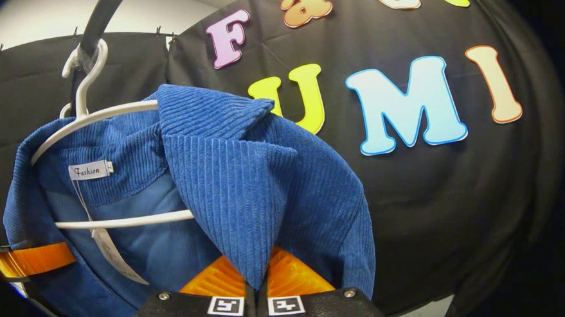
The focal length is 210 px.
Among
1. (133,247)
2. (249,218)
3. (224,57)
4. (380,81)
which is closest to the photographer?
(249,218)

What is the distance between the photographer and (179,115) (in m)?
0.11

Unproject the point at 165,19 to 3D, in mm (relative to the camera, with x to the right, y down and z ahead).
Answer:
(-1271, -1803, 1536)

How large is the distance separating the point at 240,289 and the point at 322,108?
2.362 feet

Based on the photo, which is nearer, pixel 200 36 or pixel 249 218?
pixel 249 218

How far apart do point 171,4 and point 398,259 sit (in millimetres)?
3224

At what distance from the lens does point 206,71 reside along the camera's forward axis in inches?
36.93

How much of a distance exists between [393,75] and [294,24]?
0.47m

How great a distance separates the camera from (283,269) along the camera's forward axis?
0.337 feet

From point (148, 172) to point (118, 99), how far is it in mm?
1150

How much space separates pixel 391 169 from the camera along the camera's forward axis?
0.61 meters

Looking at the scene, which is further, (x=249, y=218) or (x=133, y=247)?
(x=133, y=247)

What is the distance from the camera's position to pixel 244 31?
2.628ft

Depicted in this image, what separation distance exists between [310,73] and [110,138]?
28.80 inches

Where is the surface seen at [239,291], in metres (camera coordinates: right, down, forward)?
(-0.018, 0.074, 0.080)

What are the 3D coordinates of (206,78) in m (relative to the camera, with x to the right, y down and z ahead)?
(-0.391, -0.476, 0.948)

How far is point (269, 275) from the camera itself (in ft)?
0.32

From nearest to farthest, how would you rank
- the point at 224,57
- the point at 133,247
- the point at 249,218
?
the point at 249,218, the point at 133,247, the point at 224,57

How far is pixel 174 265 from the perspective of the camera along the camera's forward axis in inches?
5.55

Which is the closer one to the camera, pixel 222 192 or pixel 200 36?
pixel 222 192

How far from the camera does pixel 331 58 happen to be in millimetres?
668

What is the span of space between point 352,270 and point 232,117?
0.511ft

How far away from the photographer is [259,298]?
0.248 feet
